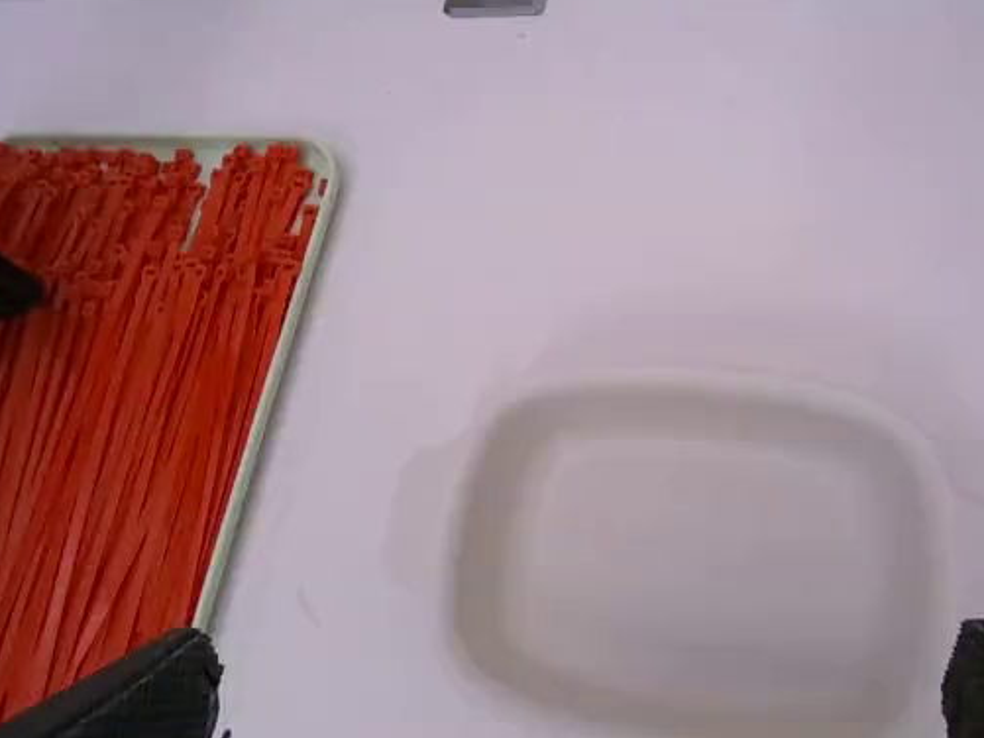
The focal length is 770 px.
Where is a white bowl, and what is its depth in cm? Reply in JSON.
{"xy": [700, 558], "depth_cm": 32.3}
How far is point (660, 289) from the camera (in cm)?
37.3
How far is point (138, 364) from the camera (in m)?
0.404
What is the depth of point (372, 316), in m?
0.400
